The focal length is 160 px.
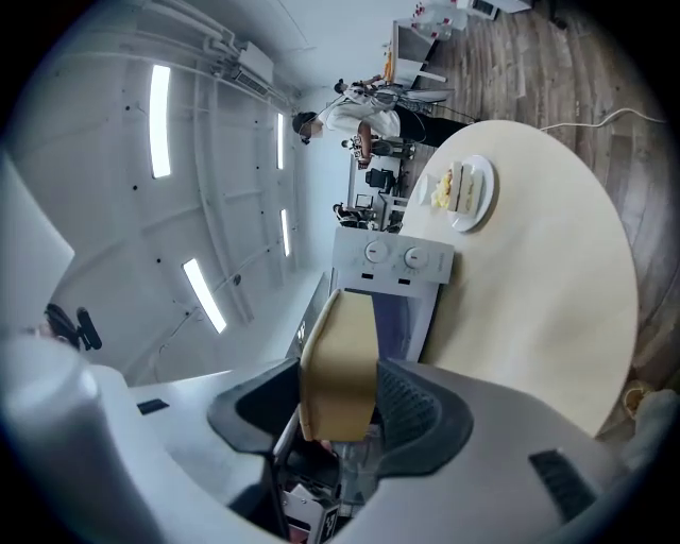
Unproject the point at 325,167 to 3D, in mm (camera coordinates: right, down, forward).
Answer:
(-426, -3117, 3827)

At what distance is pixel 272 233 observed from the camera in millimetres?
4034

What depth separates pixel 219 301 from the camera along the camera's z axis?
267.8 centimetres

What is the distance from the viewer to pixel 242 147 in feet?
7.71

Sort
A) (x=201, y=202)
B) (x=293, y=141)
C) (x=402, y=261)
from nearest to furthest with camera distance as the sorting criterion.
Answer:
(x=402, y=261) → (x=201, y=202) → (x=293, y=141)

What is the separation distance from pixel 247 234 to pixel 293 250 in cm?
202.0

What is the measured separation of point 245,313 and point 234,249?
1557 mm

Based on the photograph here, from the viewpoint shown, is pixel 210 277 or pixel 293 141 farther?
pixel 293 141

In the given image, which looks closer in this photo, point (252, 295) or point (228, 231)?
point (228, 231)

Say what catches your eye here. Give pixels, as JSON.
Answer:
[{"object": "container", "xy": [341, 366]}]

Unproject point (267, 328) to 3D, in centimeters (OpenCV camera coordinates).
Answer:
(-173.6, 112.6, 347.3)

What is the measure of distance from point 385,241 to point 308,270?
5.40 m

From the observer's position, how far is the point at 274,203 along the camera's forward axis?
379.3 centimetres

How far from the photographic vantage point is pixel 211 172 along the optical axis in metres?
1.82

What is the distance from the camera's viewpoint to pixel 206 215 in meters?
2.02

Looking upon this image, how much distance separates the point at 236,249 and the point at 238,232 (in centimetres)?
35.6

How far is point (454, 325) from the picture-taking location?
26.1 centimetres

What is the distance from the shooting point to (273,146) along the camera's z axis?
2987 mm
